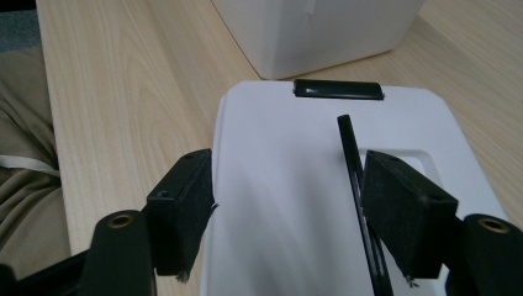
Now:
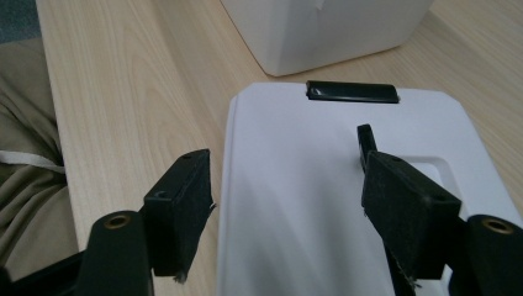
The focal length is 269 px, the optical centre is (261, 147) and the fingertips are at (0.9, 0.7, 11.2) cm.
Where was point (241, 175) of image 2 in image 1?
[228, 168]
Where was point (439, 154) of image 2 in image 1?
[423, 148]
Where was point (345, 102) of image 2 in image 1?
[332, 99]
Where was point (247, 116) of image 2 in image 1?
[235, 112]
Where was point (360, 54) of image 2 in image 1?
[353, 58]
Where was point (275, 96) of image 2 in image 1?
[264, 94]
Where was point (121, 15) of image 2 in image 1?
[118, 20]
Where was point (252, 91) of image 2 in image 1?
[241, 89]
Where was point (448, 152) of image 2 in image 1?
[431, 145]
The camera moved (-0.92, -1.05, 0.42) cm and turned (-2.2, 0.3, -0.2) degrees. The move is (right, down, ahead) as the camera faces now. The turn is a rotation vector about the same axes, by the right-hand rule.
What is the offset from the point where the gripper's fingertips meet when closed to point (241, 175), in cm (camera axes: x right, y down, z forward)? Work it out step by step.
In image 1: (228, 168)
Lens distortion: small
With the camera's turn undone = (228, 168) rotated by (2.2, -0.3, 0.2) degrees = (227, 158)
Disparity in y = 158 - 175 = -17 px
Pixels from centre = 158 - 147 = 11 px
Depth = (focal length · move down - pixels from centre · move ahead) / disparity = (269 · (-1.05) - 11 · 0.42) / (-17) = (-282.45 - 4.62) / (-17) = -287.07 / (-17) = 16.9 cm
Right of the camera = (x - centre x) · depth / focal length = (241 - 261) · 16.9 / 269 = -1.3 cm
Down from the camera = (y - centre y) · depth / focal length = (175 - 147) · 16.9 / 269 = 1.8 cm
From the fingertips = (right, down, depth) - fingertips = (-1.3, 1.8, 16.9) - (0.9, 0.7, 11.2) = (-2.2, 1.1, 5.7) cm
Is that point where the fingertips would close? no
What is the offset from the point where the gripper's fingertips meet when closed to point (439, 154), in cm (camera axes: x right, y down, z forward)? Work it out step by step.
In image 1: (423, 148)
Lens distortion: small
With the camera's turn undone = (423, 148) rotated by (2.2, -0.3, 0.2) degrees = (421, 138)
Disparity in x = 421 - 439 = -18 px
Pixels from centre = 421 - 261 = 160 px
Depth = (focal length · move right - pixels from centre · move ahead) / disparity = (269 · (-0.92) - 160 · 0.42) / (-18) = (-247.48 - 67.2) / (-18) = -314.68 / (-18) = 17.5 cm
Right of the camera ≈ 11.8 cm
Down from the camera ≈ 0.5 cm
From the fingertips = (right, down, depth) - fingertips = (11.8, 0.5, 17.5) - (0.9, 0.7, 11.2) = (10.9, -0.2, 6.3) cm
Is that point where the fingertips would close? no
